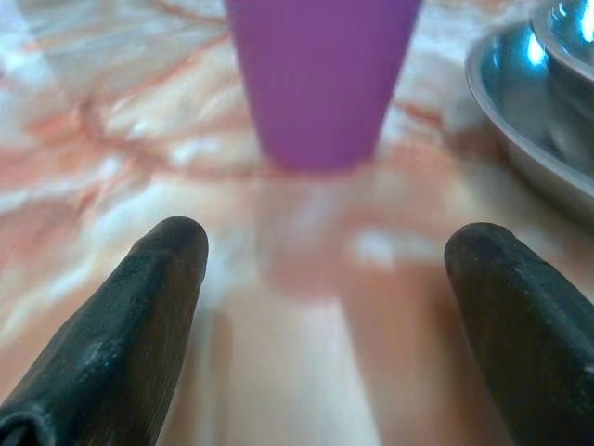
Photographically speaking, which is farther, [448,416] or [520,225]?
[520,225]

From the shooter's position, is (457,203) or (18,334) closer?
(18,334)

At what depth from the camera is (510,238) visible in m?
0.08

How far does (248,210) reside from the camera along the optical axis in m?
0.14

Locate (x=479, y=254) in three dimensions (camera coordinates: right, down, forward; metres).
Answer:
(0.040, 0.008, 0.084)

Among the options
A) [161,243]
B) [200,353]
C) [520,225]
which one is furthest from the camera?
[520,225]

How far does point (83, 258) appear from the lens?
0.421 feet

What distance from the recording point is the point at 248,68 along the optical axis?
12.8 centimetres

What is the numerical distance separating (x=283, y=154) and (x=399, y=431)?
0.338 ft

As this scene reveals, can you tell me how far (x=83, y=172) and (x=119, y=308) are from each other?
0.405ft

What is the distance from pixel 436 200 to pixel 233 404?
0.10 m

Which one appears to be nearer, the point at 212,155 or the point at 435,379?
the point at 435,379

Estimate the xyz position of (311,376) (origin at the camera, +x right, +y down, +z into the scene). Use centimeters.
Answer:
(0.2, 4.1, 9.9)

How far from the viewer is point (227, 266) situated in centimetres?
12.4

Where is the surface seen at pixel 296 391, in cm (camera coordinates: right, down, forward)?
(-0.1, 4.4, 9.6)

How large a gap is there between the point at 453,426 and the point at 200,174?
125 mm

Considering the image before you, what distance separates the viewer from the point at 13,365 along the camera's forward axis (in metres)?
0.10

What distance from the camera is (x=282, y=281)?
0.12 meters

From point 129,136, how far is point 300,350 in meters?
0.14

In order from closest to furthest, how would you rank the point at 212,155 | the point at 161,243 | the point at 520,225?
the point at 161,243 < the point at 520,225 < the point at 212,155

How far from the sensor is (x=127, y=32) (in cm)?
28.5

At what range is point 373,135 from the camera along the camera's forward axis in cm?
15.2

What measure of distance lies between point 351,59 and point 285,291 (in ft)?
0.24
